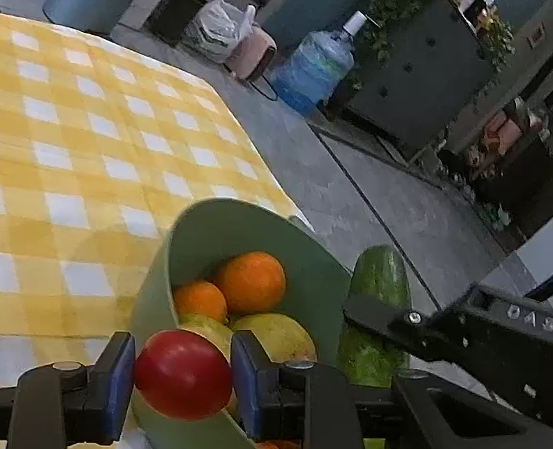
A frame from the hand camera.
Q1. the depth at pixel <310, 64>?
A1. 237.0 centimetres.

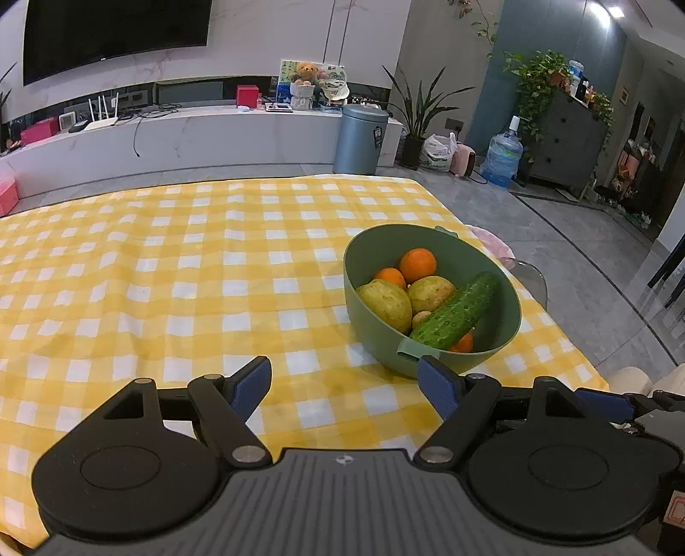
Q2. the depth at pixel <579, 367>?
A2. 34.9 centimetres.

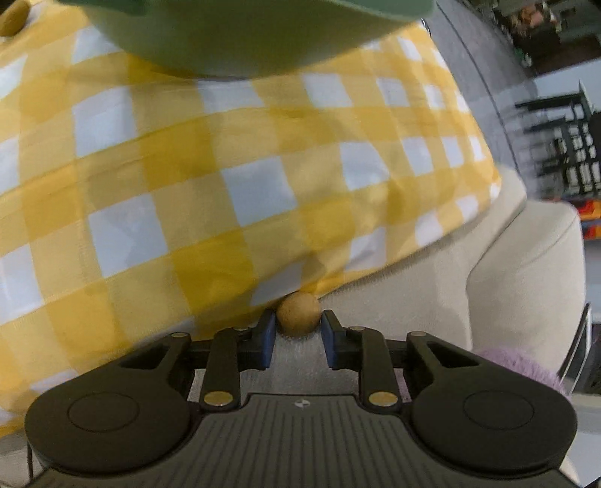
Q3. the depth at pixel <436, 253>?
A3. 22.2 centimetres.

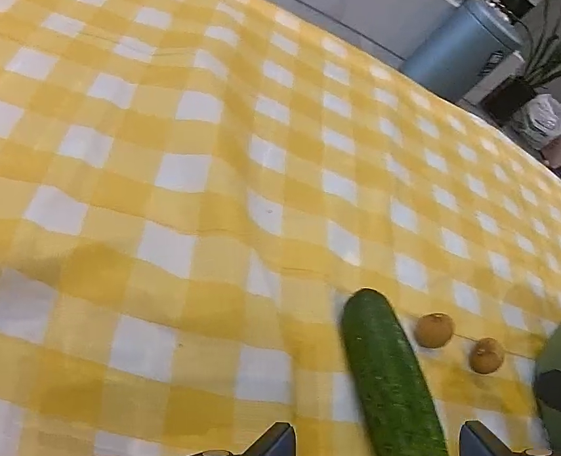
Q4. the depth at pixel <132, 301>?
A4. 22.2 centimetres.

